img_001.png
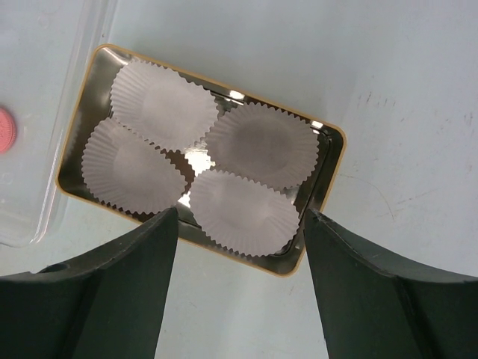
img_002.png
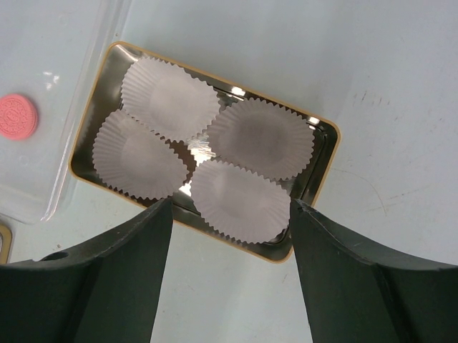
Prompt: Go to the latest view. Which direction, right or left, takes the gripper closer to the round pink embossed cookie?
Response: Left

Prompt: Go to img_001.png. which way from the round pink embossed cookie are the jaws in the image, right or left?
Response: Right

